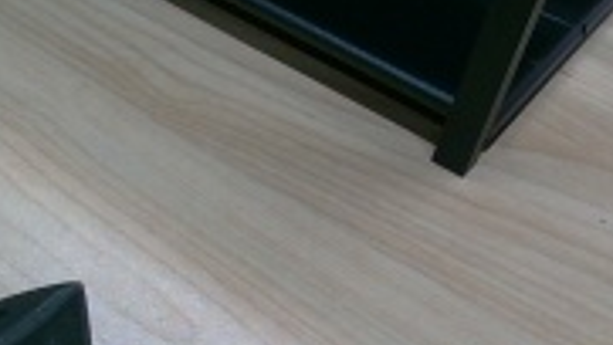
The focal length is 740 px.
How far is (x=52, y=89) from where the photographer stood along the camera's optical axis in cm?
16.4

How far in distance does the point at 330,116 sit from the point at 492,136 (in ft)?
0.133

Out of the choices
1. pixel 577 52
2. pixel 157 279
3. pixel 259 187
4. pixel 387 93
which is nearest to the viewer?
pixel 157 279

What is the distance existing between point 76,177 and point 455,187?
0.079 m

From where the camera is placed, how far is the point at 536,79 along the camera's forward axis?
193 mm

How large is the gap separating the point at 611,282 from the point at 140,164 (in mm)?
100

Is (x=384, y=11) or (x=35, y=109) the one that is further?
(x=384, y=11)

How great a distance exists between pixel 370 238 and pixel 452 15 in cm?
9.0

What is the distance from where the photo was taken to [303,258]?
5.42 inches

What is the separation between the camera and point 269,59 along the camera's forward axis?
190mm

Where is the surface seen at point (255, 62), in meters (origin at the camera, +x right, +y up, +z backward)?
(-0.012, 0.027, -0.187)

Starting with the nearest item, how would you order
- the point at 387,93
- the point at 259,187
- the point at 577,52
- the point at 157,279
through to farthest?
the point at 157,279
the point at 259,187
the point at 387,93
the point at 577,52

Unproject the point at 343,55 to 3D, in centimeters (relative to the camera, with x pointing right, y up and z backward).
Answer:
(0.9, 2.8, -18.2)

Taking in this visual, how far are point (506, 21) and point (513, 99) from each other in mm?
41

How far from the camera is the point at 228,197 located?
147 mm

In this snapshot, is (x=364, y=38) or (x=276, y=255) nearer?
(x=276, y=255)

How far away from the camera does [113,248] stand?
132 millimetres

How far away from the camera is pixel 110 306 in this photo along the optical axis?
0.399 ft

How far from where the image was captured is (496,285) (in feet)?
0.463

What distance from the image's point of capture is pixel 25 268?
0.410 ft

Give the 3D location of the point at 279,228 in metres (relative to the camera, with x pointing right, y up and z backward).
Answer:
(-0.005, -0.011, -0.143)

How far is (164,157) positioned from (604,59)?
0.494 ft

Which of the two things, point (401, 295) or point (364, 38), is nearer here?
point (401, 295)
